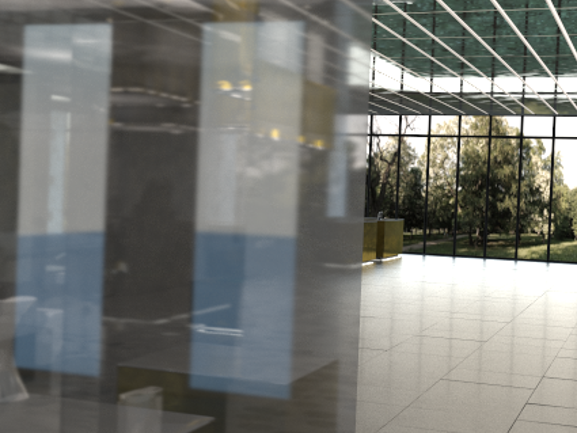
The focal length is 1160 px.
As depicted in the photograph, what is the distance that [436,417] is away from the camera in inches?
533

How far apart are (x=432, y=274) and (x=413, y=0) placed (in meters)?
18.0

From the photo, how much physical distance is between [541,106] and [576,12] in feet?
74.3

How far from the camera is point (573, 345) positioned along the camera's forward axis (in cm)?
2123

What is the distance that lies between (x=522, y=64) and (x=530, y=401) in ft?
56.4

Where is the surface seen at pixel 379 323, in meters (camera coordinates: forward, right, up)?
(22.91, 1.68, -2.06)

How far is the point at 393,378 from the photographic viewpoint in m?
16.2

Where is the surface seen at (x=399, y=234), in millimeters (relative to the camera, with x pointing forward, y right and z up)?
(47989, 4315, -705)

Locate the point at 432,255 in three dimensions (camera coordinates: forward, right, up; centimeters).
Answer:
(5020, 582, -164)

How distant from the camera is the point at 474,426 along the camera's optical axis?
1312 cm

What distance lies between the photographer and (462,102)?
143 feet

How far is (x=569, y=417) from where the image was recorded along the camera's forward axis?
1412 centimetres

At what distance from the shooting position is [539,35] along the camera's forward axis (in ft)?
83.6

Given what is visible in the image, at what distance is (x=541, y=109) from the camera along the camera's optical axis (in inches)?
1807

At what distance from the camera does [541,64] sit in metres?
30.8
